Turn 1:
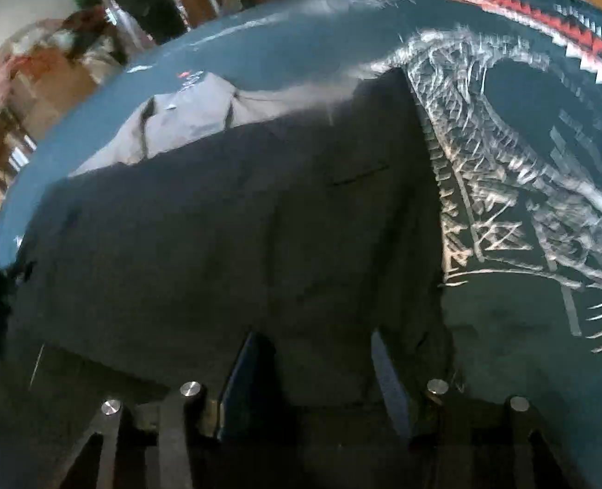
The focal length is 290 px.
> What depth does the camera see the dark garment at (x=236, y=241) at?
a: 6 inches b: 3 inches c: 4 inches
a
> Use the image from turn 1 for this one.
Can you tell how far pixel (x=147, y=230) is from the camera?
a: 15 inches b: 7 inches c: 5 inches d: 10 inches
b
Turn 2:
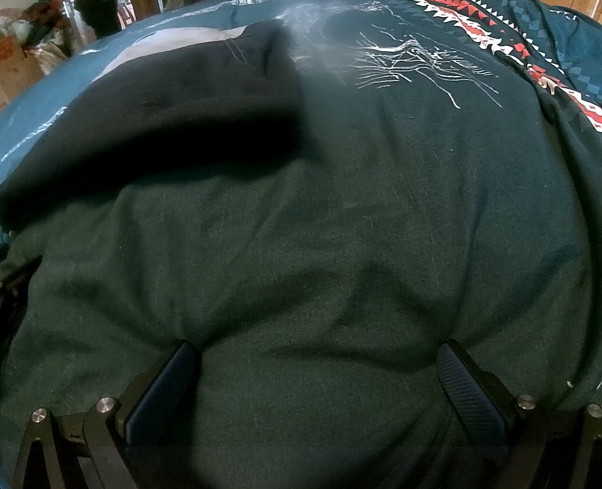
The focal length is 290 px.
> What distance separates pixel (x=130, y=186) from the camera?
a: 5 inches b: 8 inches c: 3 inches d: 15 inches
a
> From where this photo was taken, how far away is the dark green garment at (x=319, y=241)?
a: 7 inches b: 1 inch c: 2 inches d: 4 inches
d
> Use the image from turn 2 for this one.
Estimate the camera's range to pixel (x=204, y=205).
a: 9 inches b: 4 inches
b
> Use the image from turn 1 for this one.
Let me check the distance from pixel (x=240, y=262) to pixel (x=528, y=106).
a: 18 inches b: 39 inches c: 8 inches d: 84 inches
c
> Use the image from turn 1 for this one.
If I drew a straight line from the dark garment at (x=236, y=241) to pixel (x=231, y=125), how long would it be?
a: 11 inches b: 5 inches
b
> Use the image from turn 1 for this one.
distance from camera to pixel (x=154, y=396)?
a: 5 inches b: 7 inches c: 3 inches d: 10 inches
a
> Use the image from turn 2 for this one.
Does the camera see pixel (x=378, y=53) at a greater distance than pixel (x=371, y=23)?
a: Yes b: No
b
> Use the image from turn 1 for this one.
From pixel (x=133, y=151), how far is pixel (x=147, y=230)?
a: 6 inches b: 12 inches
a
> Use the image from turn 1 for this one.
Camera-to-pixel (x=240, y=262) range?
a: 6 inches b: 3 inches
a
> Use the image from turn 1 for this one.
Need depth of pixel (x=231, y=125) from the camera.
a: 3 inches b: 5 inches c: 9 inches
c
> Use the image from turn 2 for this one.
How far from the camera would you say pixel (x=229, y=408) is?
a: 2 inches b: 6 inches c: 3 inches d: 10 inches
c
